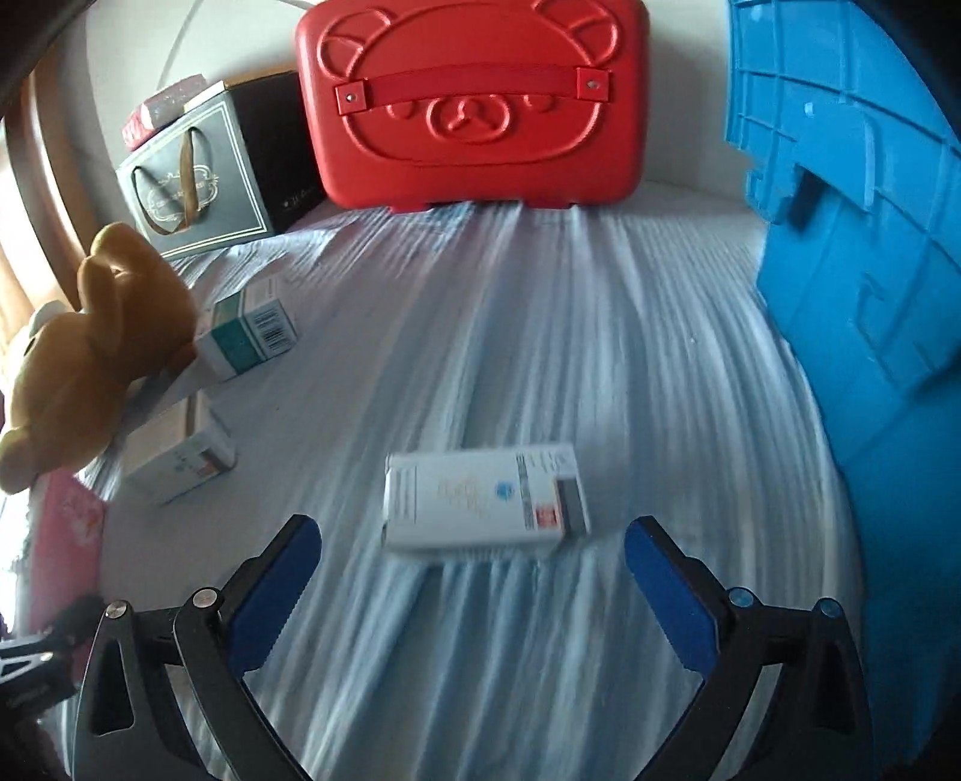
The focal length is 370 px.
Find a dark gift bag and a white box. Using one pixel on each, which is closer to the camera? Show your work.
Dark gift bag: pixel (199, 179), depth ≈ 24.5 cm
White box: pixel (483, 501), depth ≈ 10.5 cm
Depths: 10.5 < 24.5
Closer to the camera: white box
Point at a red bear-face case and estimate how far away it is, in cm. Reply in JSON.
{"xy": [474, 101], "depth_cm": 19.8}
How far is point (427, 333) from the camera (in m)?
0.19
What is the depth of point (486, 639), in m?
0.10
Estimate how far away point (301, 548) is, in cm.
9.0
